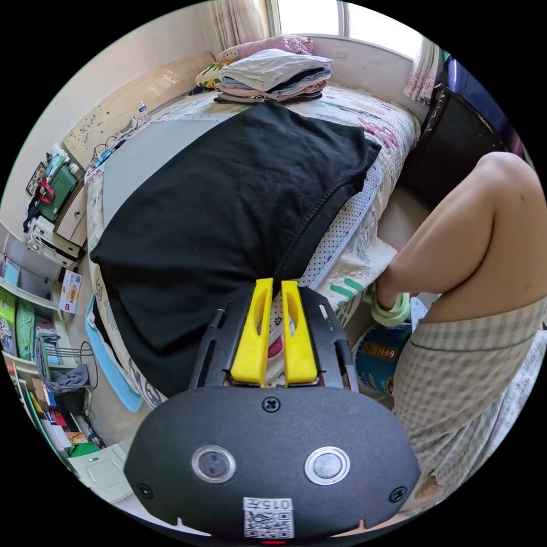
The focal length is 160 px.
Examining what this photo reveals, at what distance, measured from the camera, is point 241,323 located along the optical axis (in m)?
0.08

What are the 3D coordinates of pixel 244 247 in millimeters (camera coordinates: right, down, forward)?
(-34, -34, 167)

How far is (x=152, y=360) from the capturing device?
125 mm

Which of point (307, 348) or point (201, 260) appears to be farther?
point (201, 260)

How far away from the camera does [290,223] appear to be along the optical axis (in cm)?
16.9

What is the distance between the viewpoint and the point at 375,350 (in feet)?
1.34

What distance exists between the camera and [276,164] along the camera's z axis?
0.20m

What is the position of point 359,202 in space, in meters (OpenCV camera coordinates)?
(0.126, -0.115, 0.207)

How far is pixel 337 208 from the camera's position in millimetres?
180

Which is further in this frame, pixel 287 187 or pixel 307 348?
pixel 287 187

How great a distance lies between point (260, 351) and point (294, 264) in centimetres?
10.7

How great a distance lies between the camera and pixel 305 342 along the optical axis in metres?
0.07

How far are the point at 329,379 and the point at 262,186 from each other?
208 mm

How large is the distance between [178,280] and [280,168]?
195mm

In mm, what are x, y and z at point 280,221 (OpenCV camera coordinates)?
(4, -63, 170)

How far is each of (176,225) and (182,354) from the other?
15.6 cm

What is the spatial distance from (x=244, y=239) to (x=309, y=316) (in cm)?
11.6

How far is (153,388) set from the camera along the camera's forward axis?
0.432 feet

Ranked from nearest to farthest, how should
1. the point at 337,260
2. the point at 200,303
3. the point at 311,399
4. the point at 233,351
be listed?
the point at 311,399 < the point at 233,351 < the point at 200,303 < the point at 337,260

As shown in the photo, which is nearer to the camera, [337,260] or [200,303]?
[200,303]

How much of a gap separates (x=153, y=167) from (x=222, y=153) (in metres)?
0.21

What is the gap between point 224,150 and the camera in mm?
220

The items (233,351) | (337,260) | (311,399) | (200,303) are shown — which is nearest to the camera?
(311,399)
